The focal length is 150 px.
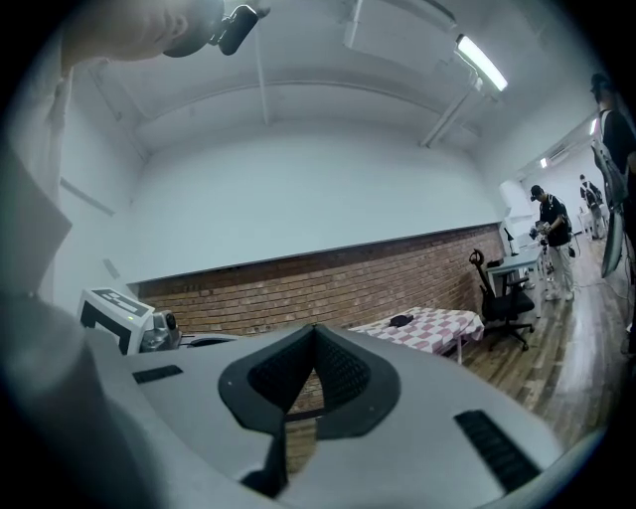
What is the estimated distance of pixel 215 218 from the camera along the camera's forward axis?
1074mm

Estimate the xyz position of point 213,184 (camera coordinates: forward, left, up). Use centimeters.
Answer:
(113.3, 95.8, 61.9)

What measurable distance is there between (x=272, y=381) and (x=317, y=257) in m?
1.194

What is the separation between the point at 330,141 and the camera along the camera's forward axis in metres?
1.428

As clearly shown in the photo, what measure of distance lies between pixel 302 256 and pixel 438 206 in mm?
1643

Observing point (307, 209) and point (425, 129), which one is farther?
point (425, 129)

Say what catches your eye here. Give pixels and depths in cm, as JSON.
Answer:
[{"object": "case", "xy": [401, 319], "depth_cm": 96.8}]

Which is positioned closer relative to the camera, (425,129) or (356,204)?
(356,204)

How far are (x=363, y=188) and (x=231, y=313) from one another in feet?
5.210

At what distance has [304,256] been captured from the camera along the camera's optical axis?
124.5 cm

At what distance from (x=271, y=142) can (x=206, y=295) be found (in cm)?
158.8

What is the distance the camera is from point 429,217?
1366 millimetres

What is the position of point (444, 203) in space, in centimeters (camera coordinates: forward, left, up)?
(146.7, -153.2, 60.0)

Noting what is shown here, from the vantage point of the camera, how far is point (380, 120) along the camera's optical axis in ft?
5.480

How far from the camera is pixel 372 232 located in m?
1.224

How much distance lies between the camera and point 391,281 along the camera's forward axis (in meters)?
1.289

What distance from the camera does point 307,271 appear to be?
1.219 metres

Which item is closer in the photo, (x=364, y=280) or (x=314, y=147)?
(x=364, y=280)
